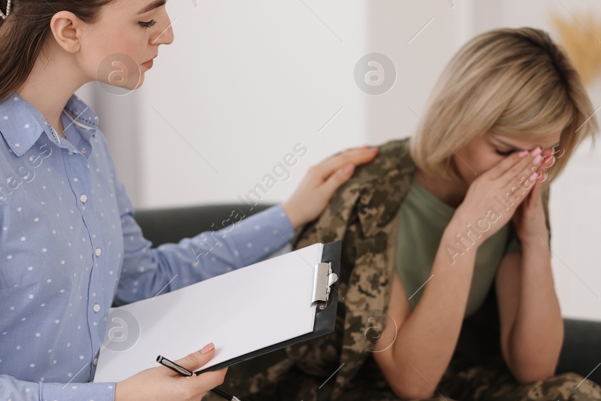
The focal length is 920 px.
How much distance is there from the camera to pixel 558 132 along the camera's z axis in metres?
1.56

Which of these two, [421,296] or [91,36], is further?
[421,296]

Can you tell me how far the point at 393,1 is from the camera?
124 inches

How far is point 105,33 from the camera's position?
1.17 metres

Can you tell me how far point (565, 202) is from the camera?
325 cm

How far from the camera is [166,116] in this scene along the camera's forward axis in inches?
139

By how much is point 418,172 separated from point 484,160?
0.47ft

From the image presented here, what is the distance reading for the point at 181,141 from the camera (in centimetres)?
352

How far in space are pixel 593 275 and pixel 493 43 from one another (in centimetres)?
185

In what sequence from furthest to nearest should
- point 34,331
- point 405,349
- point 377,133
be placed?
point 377,133, point 405,349, point 34,331

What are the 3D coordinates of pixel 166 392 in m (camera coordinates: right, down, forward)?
(-0.15, 0.22, 1.03)

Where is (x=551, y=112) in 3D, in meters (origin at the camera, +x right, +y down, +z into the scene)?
(0.41, -0.15, 1.54)

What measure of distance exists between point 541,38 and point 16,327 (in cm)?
102

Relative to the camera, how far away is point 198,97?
345 cm

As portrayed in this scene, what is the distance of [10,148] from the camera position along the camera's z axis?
1.13m

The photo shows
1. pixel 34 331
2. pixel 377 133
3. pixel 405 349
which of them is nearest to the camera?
pixel 34 331

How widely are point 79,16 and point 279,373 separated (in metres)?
0.71

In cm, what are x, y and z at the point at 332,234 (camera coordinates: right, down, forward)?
(5, 6, 157)

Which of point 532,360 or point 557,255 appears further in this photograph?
point 557,255

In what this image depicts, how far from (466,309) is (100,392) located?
0.86 metres

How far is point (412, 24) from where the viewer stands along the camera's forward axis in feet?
10.6

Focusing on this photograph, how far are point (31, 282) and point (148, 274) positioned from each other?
0.42 m

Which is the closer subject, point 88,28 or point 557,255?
point 88,28
